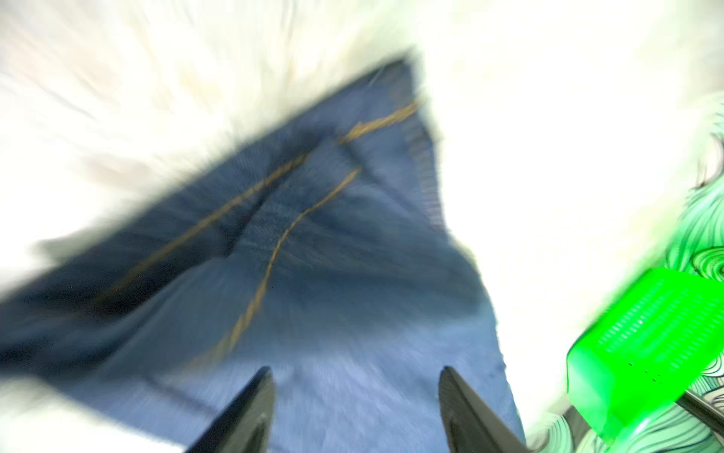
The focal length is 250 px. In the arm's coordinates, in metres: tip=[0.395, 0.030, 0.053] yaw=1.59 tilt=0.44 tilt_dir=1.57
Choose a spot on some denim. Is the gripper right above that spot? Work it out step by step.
Denim: pixel (295, 266)
Spot straight below the gripper: (319, 305)
Gap right in the image ~ -0.009 m
Gap up in the image ~ 0.026 m
Image right, in the arm's axes = (cos(yaw), sin(yaw)) = (cos(1.59), sin(1.59)) = (-0.019, 1.000)
Image up, in the arm's axes = (-sin(yaw), cos(yaw)) = (-1.000, -0.019)
Move = gap right * image right + gap up * image up = -0.009 * (-0.019, 1.000) + 0.026 * (-1.000, -0.019) = (-0.026, -0.009) m
New position = tip + move = (0.395, 0.030) + (-0.026, -0.009) = (0.369, 0.021) m
Length of the move = sqrt((-0.026)**2 + (-0.009)**2) = 0.028 m
Lined up (within 0.02 m)? 0.028 >= 0.02, so no
